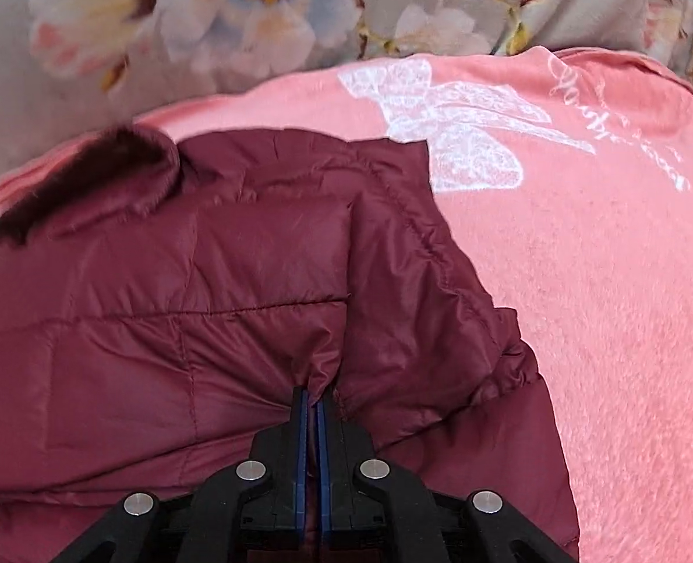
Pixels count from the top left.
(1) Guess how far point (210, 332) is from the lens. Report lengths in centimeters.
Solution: 10.9 centimeters
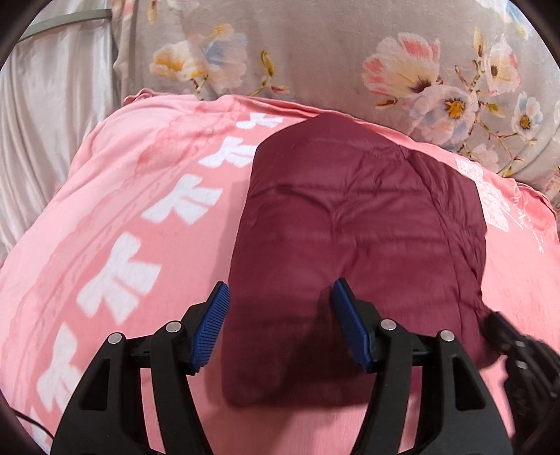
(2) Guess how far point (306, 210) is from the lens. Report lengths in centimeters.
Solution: 15.1 centimeters
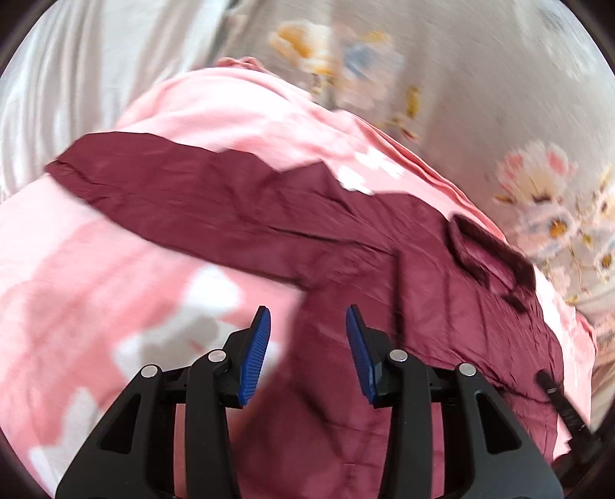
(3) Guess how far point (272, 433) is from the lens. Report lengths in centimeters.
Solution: 10.4 centimeters
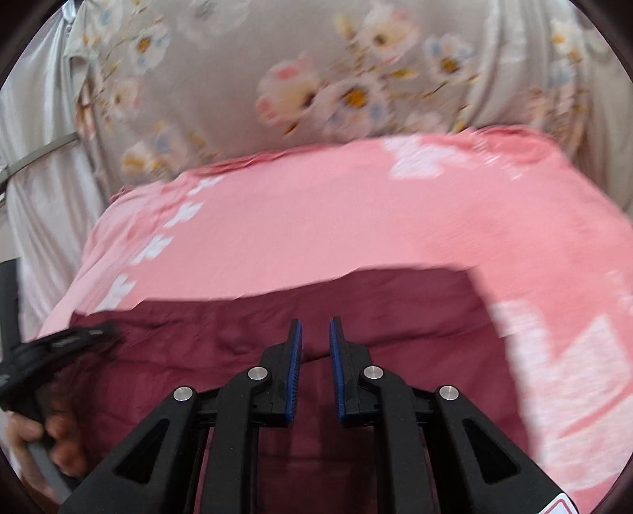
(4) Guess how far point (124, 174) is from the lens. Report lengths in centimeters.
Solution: 64.0 centimeters
